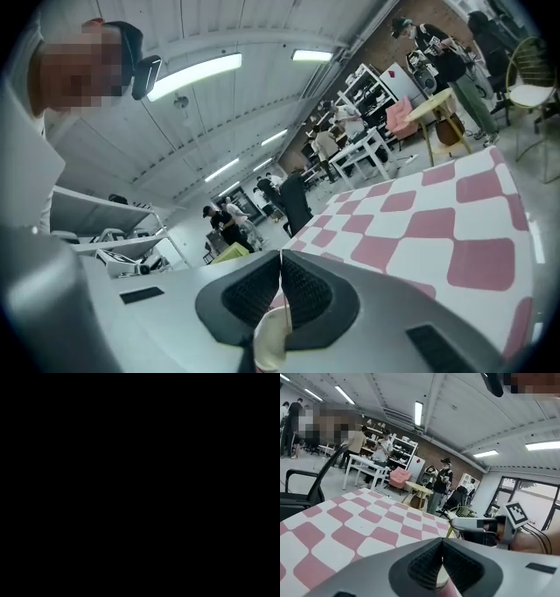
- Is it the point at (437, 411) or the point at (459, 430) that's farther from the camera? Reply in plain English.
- That's the point at (459, 430).
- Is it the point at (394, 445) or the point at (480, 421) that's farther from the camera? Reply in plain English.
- That's the point at (394, 445).
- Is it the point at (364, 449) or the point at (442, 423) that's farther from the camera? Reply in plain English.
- That's the point at (364, 449).
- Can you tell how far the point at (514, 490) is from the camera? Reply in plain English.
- Around 2.63 m.
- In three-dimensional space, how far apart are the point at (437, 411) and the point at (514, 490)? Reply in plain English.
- Roughly 4.12 m.
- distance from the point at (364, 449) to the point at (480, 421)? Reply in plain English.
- About 4.28 m, straight-line.
